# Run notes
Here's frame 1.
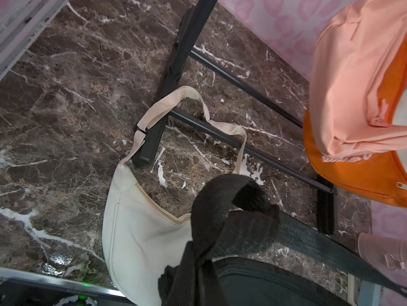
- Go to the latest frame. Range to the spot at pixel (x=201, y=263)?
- 0.076 meters
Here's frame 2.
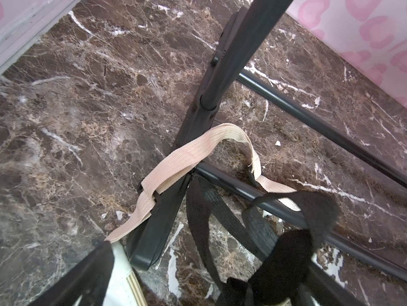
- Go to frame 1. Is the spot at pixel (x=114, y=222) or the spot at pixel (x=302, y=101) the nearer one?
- the spot at pixel (x=114, y=222)
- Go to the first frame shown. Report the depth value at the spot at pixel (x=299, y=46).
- 0.604 meters
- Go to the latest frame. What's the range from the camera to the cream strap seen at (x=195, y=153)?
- 0.206 meters
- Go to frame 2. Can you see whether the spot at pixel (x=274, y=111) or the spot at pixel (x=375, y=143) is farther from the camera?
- the spot at pixel (x=375, y=143)
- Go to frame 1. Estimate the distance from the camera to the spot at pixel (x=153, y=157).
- 0.304 meters
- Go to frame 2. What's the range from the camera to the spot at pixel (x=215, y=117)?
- 0.269 meters
